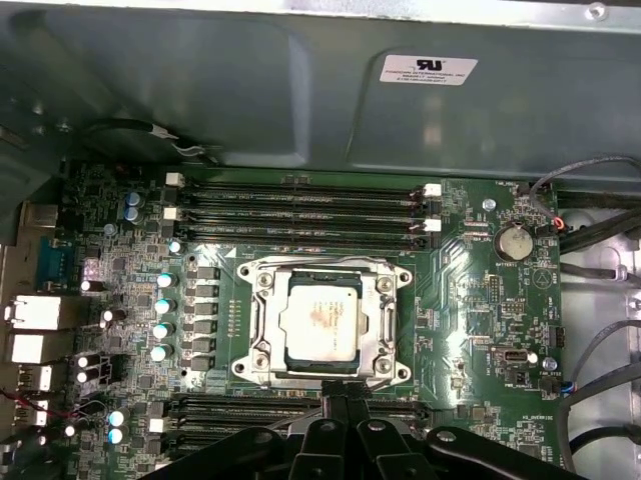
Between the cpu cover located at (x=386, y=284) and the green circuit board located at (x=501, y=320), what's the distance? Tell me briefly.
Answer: 3 in or so.
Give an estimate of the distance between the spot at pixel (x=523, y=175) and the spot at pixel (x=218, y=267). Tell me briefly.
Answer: Roughly 8 in in a straight line.
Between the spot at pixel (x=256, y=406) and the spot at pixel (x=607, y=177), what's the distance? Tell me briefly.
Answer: Close to 10 in.
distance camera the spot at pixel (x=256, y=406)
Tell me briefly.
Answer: Depth: 9 in.
